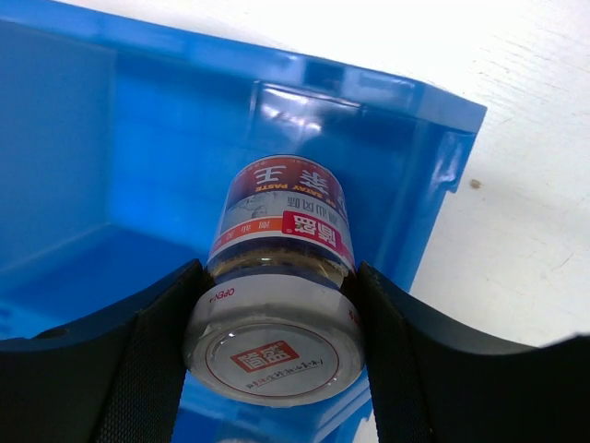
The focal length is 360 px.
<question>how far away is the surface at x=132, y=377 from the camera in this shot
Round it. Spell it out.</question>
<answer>Eight centimetres</answer>
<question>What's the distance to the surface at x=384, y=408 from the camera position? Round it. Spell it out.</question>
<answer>Ten centimetres</answer>
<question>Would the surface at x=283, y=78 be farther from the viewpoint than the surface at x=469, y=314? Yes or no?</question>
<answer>No</answer>
